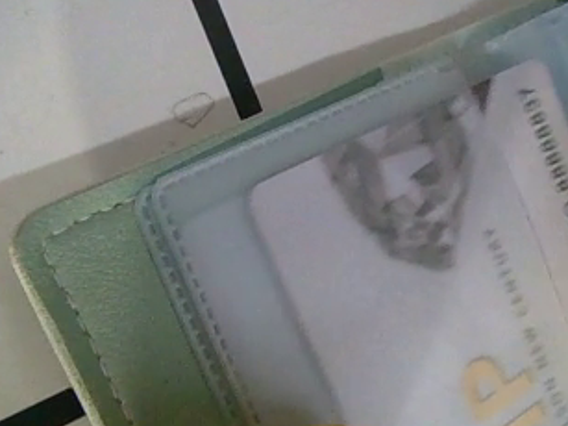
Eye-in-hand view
Q: Depth of the spot at pixel (248, 147) from the viewer?
a) 342 mm b) 181 mm c) 648 mm d) 95 mm
A: d
Q: please estimate depth for the spot at pixel (520, 26)
a) 117 mm b) 78 mm c) 53 mm
A: a
Q: Camera-to-spot at pixel (60, 41) range?
a) 46 mm b) 98 mm
A: b
Q: How far does the camera sit from the spot at pixel (439, 137)?
a) 195 mm b) 106 mm
A: b
Q: Check whether the distance from the camera to the spot at pixel (541, 421) is below 200 mm.
a) Yes b) No
A: a
Q: Let me check the distance from the spot at pixel (60, 41) to the spot at pixel (91, 32).
A: 4 mm
Q: Report the point-to-point distance between the spot at pixel (439, 137) and the spot at pixel (248, 147).
a) 42 mm b) 29 mm
A: b
